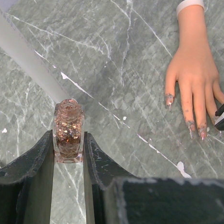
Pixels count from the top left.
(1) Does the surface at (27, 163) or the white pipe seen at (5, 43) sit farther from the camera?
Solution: the white pipe seen at (5, 43)
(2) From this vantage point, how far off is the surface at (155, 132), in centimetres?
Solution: approx. 39.4 centimetres
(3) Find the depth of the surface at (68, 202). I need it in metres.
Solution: approx. 0.369 metres
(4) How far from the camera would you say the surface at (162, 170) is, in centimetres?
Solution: approx. 37.2 centimetres
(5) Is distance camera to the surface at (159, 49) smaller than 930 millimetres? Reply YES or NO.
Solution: YES
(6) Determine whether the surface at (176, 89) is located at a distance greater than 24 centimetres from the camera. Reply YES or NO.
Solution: YES
